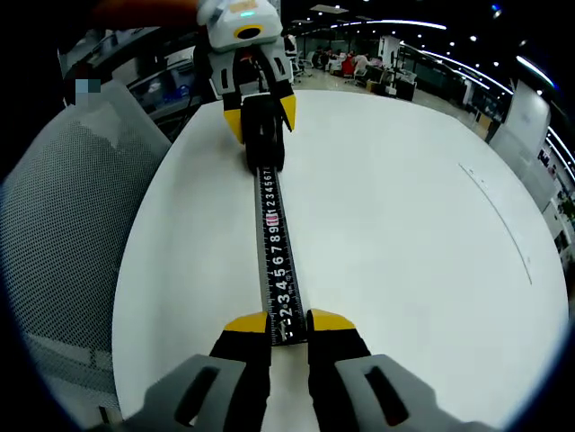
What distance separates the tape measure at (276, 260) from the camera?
14.3 centimeters
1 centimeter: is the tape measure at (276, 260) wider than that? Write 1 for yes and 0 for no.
1
